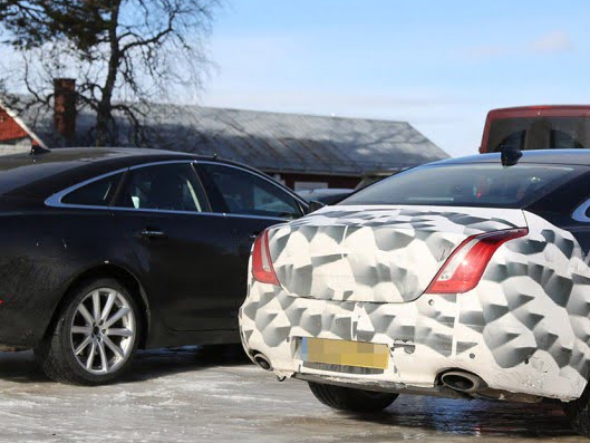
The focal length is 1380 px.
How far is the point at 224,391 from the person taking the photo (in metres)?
8.53

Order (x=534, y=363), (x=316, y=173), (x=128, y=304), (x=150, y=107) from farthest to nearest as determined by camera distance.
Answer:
1. (x=316, y=173)
2. (x=150, y=107)
3. (x=128, y=304)
4. (x=534, y=363)

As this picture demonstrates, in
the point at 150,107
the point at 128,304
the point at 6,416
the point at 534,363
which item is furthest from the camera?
the point at 150,107

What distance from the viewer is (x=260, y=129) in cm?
5327

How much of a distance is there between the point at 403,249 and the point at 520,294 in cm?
58

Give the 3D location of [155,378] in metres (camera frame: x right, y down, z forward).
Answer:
(-0.91, 1.03, 9.14)

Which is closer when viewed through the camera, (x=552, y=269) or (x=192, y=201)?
(x=552, y=269)

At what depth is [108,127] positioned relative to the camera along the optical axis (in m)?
39.5

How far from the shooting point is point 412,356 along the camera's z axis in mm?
6212

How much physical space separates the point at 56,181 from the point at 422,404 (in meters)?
2.67

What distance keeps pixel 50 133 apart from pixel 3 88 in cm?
898

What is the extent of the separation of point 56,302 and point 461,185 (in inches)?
108

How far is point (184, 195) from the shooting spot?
30.8 feet

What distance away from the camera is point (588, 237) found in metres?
6.49

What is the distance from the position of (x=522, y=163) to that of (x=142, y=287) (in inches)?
110

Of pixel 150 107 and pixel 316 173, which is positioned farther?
pixel 316 173

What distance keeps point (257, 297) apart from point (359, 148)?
4776 centimetres

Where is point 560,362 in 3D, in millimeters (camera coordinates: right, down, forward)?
(1196, 633, 6195)

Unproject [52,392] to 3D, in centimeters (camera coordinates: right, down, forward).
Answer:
(-145, 103, 839)

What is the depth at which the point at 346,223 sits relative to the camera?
261 inches

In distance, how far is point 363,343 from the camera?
21.0 ft

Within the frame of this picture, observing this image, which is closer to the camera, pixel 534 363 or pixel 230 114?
pixel 534 363

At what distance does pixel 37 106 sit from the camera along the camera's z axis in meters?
37.3
